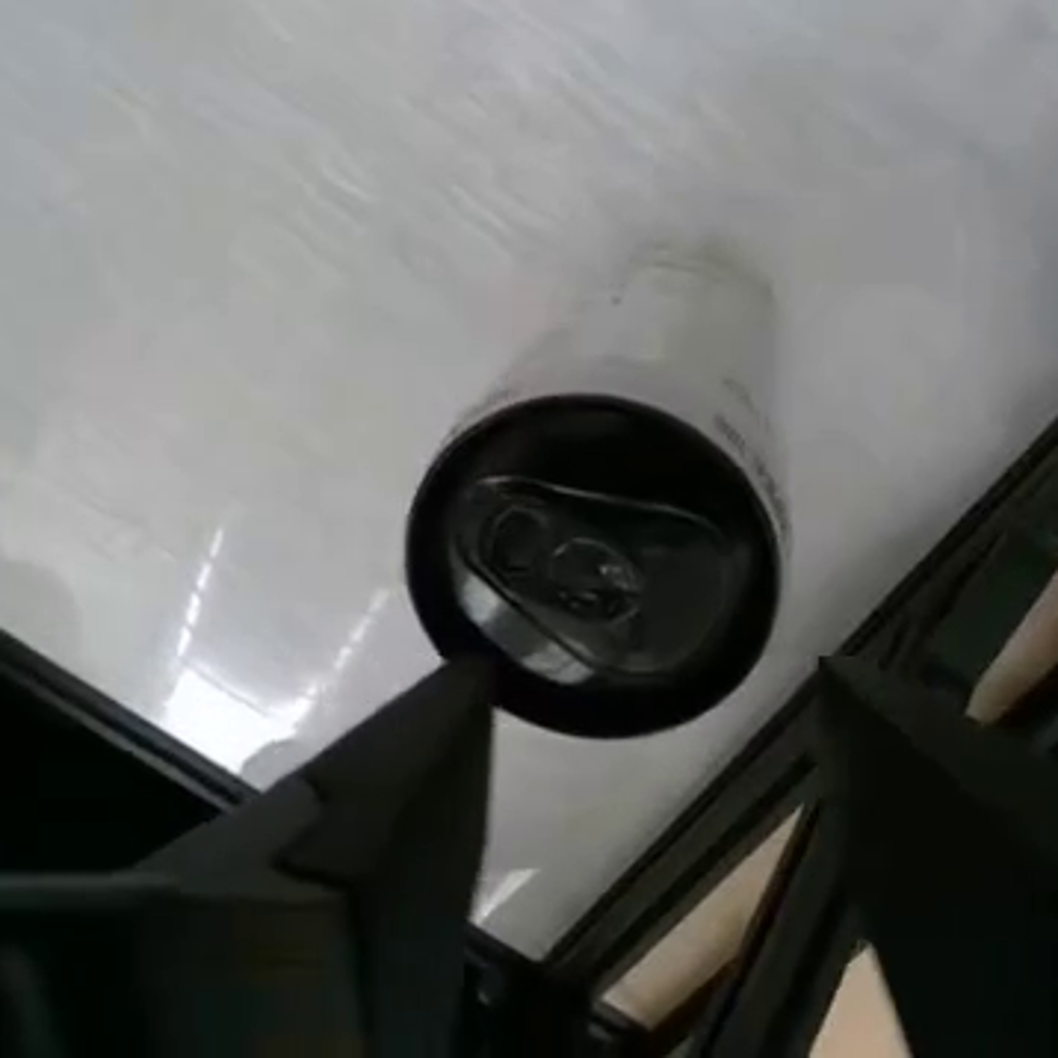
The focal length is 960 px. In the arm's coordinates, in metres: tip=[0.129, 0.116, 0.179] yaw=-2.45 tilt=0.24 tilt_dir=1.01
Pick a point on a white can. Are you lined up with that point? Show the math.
White can: at (601, 506)
Going straight down, the gripper lands at: (703, 539)
Gap right in the picture ~ -0.015 m
Gap up in the picture ~ 0.004 m
Picture right, in the arm's axes = (cos(yaw), sin(yaw)) = (cos(-2.45), sin(-2.45)) = (-0.770, -0.638)
Picture up, in the arm's axes = (-sin(yaw), cos(yaw)) = (0.638, -0.770)
Move = gap right * picture right + gap up * picture up = -0.015 * (-0.770, -0.638) + 0.004 * (0.638, -0.770) = (0.014, 0.006) m
New position = tip + move = (0.129, 0.116) + (0.014, 0.006) = (0.143, 0.122) m
Length of the move = sqrt(0.014**2 + 0.006**2) = 0.015 m
Lined up (within 0.02 m)? 0.015 < 0.02, so yes
